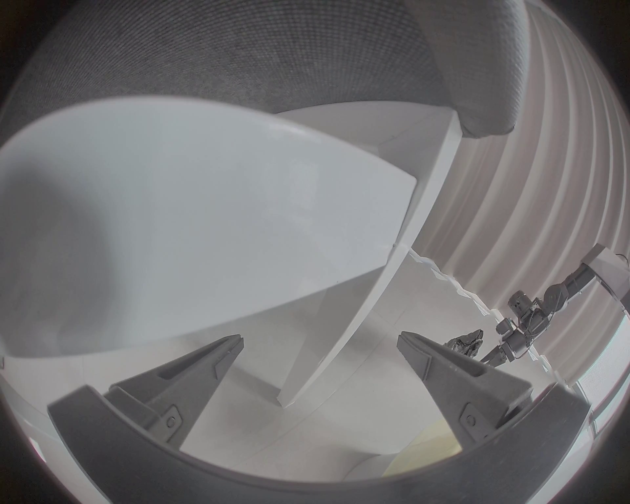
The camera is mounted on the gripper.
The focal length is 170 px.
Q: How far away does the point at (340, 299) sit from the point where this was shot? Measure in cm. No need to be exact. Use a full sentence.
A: In this image, the depth of the point at (340, 299) is roughly 11 cm.
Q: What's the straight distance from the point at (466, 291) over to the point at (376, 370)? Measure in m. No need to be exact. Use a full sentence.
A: The actual distance between the point at (466, 291) and the point at (376, 370) is close to 0.94 m.
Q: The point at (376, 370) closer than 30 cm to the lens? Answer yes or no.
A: no
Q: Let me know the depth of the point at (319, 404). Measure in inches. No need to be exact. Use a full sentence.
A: From where the picture was taken, the point at (319, 404) is about 11 in away.
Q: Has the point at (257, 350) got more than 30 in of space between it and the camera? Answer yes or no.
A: no
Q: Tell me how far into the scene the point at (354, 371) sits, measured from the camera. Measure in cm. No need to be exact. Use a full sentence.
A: Seen from the camera, the point at (354, 371) lies at a depth of 36 cm.
